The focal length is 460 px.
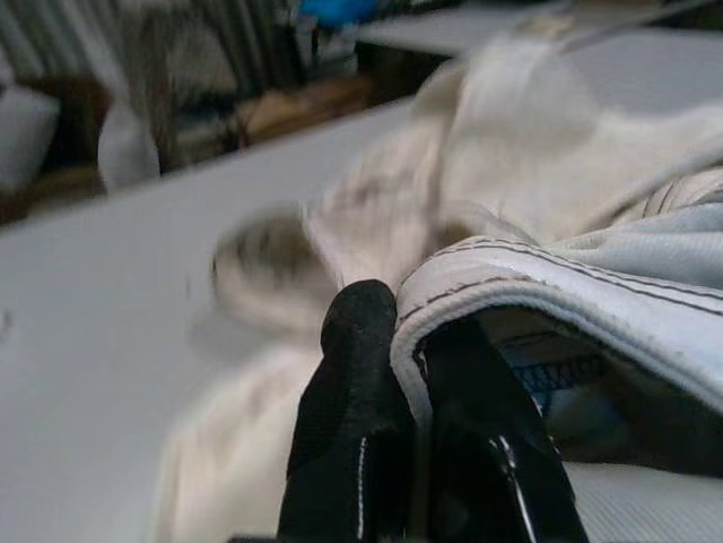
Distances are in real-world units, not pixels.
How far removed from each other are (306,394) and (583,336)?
4.0 centimetres

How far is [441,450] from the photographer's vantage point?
0.06m

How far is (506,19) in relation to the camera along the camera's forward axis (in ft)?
3.02

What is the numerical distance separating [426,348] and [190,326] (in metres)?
0.28

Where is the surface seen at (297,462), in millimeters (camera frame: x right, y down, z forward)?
(-9, 25, 60)

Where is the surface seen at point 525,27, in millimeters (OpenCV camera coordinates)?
(303, -459, 857)

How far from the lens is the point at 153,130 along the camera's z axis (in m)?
1.05

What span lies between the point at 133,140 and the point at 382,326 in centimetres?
109.6

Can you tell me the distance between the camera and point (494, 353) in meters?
0.06

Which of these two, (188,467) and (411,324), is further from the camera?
(188,467)

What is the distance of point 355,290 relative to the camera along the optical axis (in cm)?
8.3

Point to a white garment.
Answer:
(586, 295)

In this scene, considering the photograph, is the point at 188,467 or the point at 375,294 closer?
the point at 375,294

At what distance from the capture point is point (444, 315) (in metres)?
0.07

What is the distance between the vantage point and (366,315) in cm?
7.3

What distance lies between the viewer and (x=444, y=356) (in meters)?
0.06
